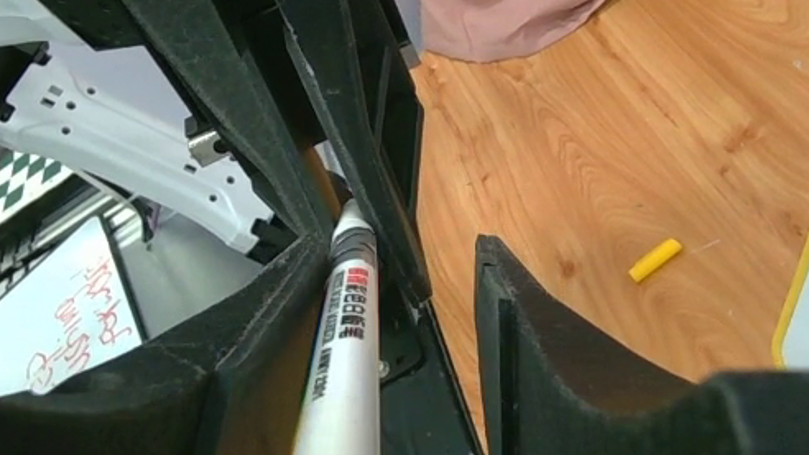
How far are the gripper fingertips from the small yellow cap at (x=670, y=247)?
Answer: 411mm
